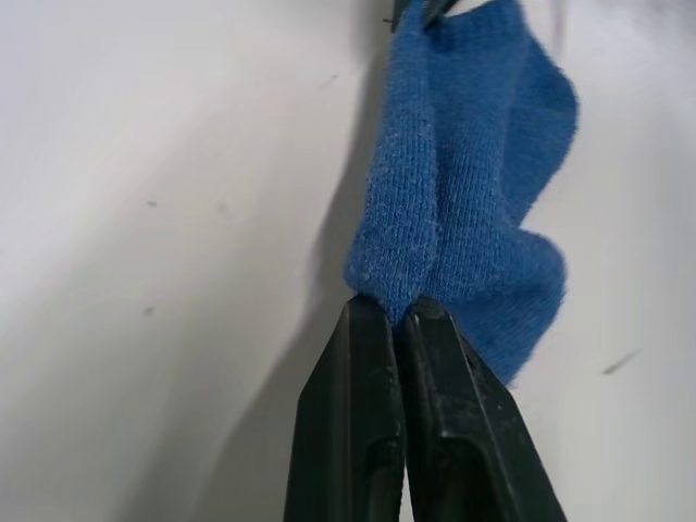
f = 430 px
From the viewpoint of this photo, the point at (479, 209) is 4.1 in away.
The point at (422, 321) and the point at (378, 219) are 1.1 in apart.
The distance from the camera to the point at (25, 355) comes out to 3.4 in.
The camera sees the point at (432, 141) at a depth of 4.3 in.
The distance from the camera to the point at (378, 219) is 3.8 in.
